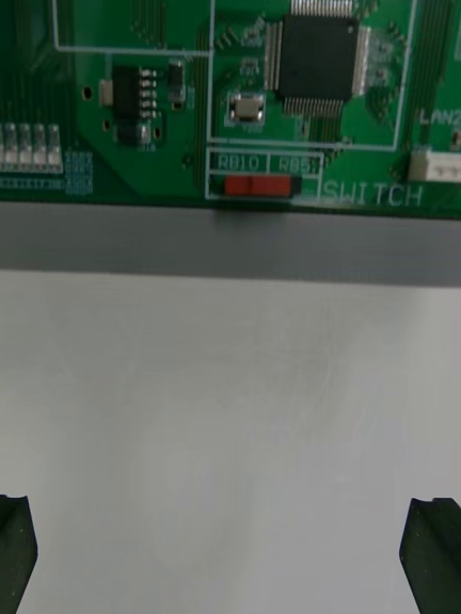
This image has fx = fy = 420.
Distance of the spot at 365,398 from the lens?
Approximately 21.0 cm.
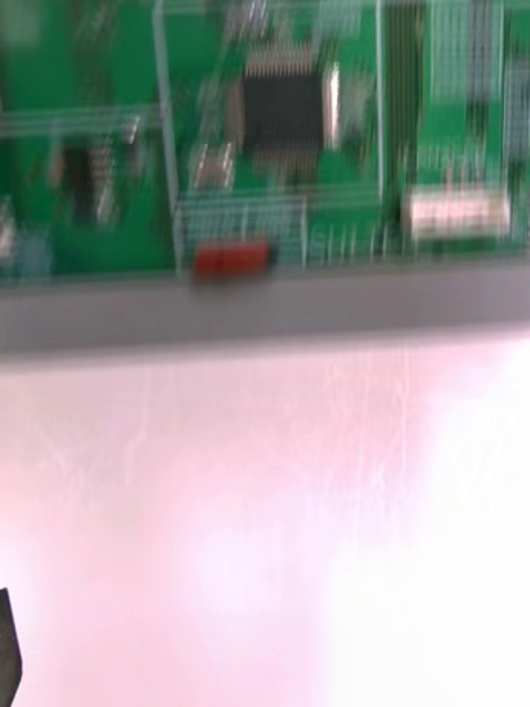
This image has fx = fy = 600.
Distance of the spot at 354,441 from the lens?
Approximately 22.9 cm.
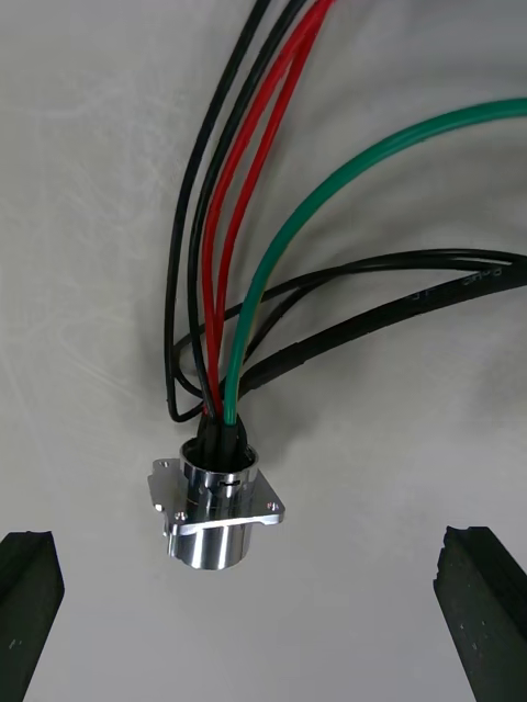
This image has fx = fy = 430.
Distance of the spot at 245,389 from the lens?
Approximately 10.5 cm.
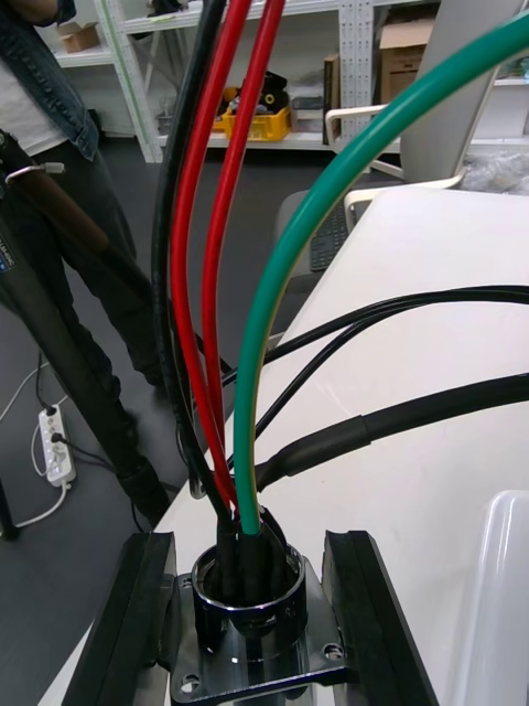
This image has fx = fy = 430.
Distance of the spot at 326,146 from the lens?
Approximately 237.2 cm.
